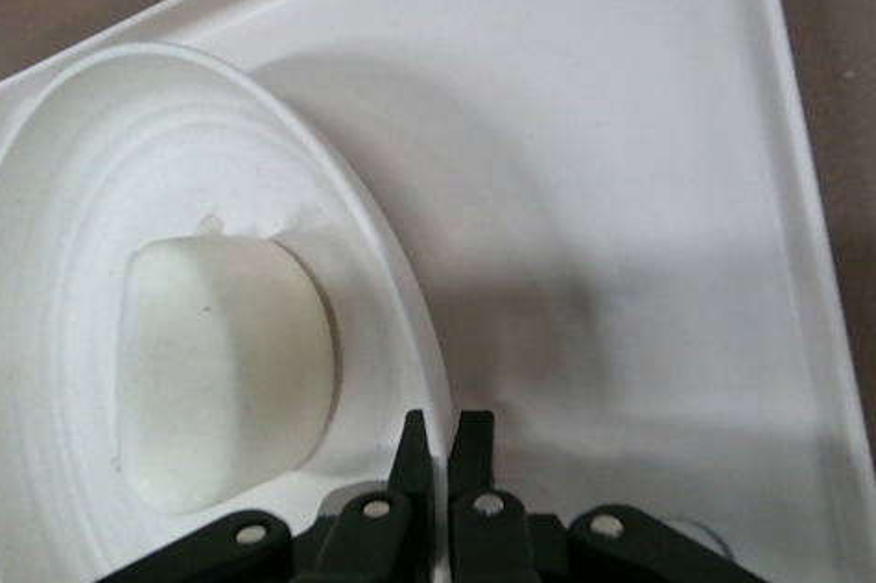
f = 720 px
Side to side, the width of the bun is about 5.5 centimetres.
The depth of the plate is 22.5 centimetres.
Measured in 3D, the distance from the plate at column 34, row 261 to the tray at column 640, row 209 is 19.2 centimetres.
